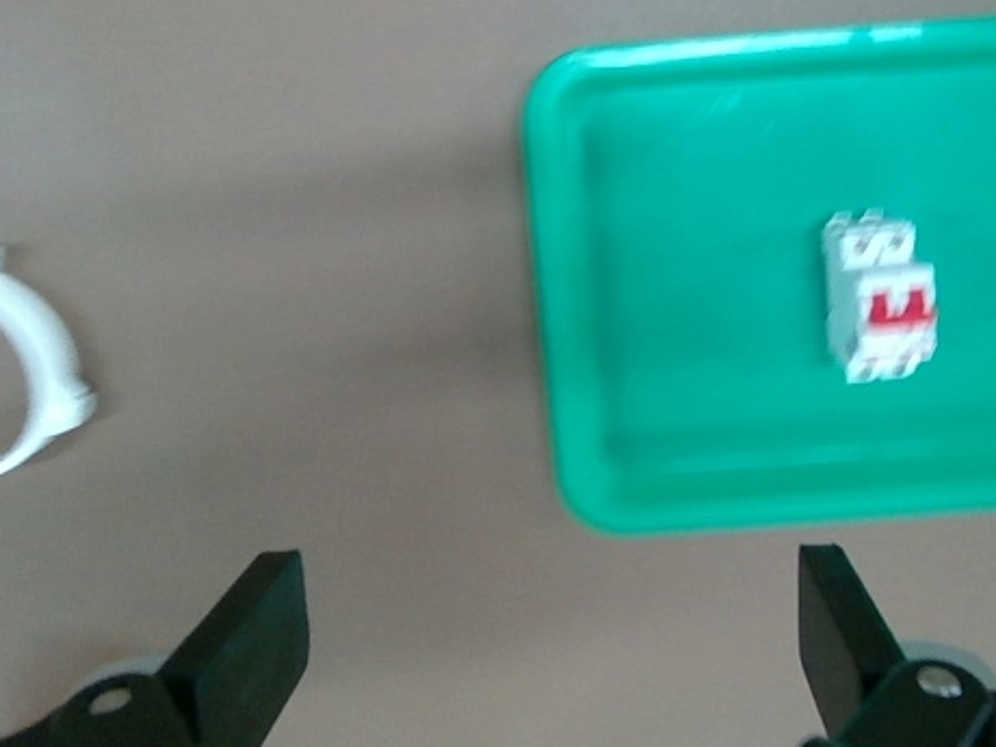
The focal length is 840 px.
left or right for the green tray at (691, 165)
Right, that's it.

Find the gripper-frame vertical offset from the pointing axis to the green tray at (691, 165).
You'd move 3 in up.

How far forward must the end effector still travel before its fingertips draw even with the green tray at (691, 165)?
12 in ahead.

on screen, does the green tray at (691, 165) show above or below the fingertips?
The green tray at (691, 165) appears above the fingertips in the photo.

